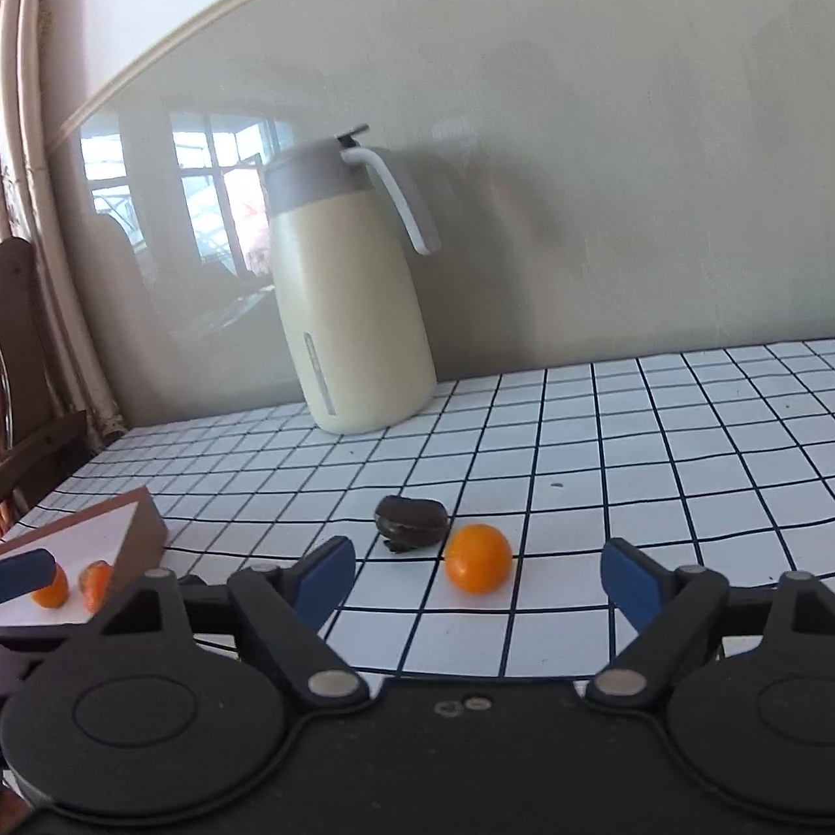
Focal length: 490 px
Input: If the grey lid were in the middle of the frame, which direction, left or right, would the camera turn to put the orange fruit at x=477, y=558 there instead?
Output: Right.
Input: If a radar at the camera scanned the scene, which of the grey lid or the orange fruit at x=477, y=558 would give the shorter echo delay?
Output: The orange fruit.
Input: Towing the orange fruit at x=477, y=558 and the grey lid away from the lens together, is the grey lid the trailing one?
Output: No.
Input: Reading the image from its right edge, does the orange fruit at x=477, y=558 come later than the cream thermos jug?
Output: No.
